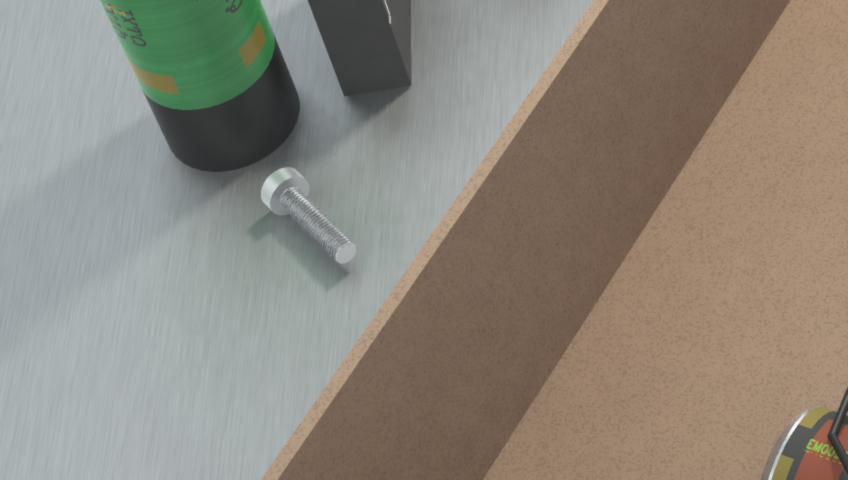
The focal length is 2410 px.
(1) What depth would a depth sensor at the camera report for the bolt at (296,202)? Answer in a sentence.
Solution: I'd estimate 38.5 inches.
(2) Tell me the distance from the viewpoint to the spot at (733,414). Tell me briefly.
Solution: Looks like 34.6 inches.
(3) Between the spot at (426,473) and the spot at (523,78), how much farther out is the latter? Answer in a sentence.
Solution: It's 6.5 inches deeper.
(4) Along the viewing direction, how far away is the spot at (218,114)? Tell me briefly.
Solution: 39.0 inches or so.
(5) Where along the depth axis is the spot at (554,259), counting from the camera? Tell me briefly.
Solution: Somewhere near 34.8 inches.
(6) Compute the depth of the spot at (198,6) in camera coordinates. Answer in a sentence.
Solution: The depth is 37.3 inches.
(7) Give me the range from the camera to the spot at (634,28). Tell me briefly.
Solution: Somewhere near 34.8 inches.
